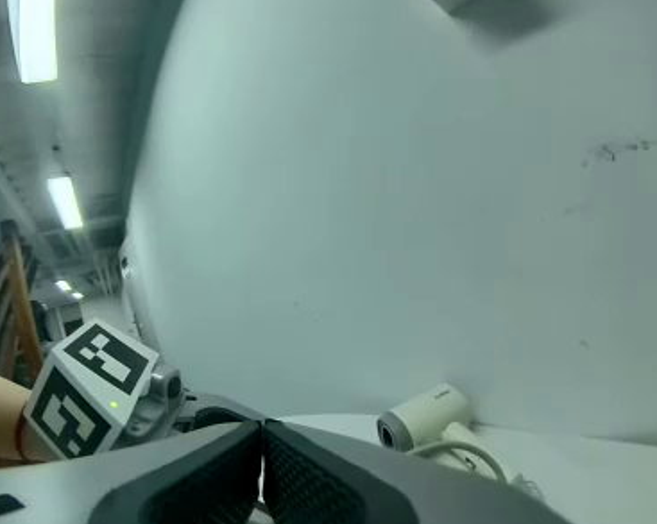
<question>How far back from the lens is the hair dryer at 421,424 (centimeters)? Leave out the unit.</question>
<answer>31.0</answer>
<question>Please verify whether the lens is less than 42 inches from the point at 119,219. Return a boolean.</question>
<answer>false</answer>
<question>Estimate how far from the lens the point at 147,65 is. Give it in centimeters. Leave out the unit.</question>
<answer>115.9</answer>
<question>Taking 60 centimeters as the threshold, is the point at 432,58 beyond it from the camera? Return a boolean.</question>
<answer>false</answer>
